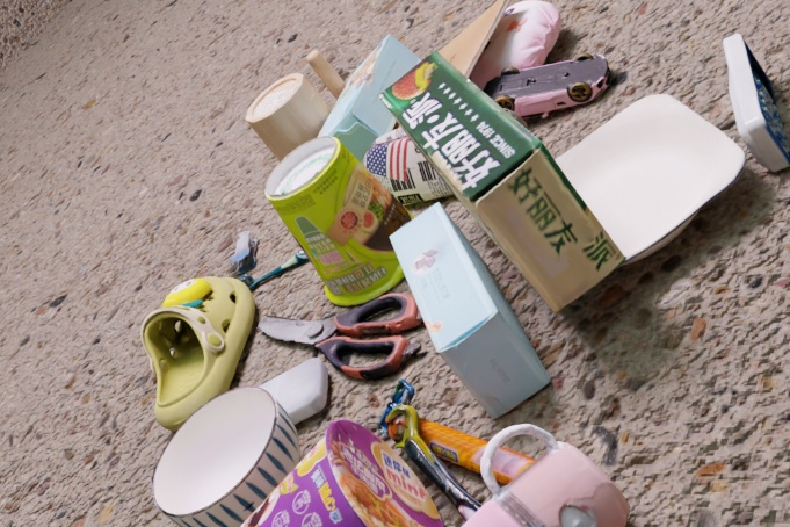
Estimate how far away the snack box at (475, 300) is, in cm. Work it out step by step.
Edges: (407, 222), (516, 406)
Actual span ≈ 15.6 cm
Span in the image = sqrt((516 - 407)^2 + (406 - 222)^2) = 214 px
Focal length ≈ 1060 px
Distance from the camera = focal length * actual span / span in the image = 1060 * 15.6 / 214 = 77.3 cm
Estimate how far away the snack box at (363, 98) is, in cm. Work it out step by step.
Edges: (400, 41), (346, 148)
Actual span ≈ 12.6 cm
Span in the image = sqrt((400 - 346)^2 + (148 - 41)^2) = 120 px
Distance from the camera = focal length * actual span / span in the image = 1060 * 12.6 / 120 = 111.3 cm
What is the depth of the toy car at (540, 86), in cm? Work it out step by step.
Edges: (489, 95), (610, 70)
Actual span ≈ 11.4 cm
Span in the image = sqrt((610 - 489)^2 + (95 - 70)^2) = 124 px
Distance from the camera = focal length * actual span / span in the image = 1060 * 11.4 / 124 = 97.5 cm
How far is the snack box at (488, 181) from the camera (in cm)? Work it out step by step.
Edges: (414, 66), (594, 285)
Actual span ≈ 20.9 cm
Span in the image = sqrt((594 - 414)^2 + (285 - 66)^2) = 283 px
Distance from the camera = focal length * actual span / span in the image = 1060 * 20.9 / 283 = 78.3 cm
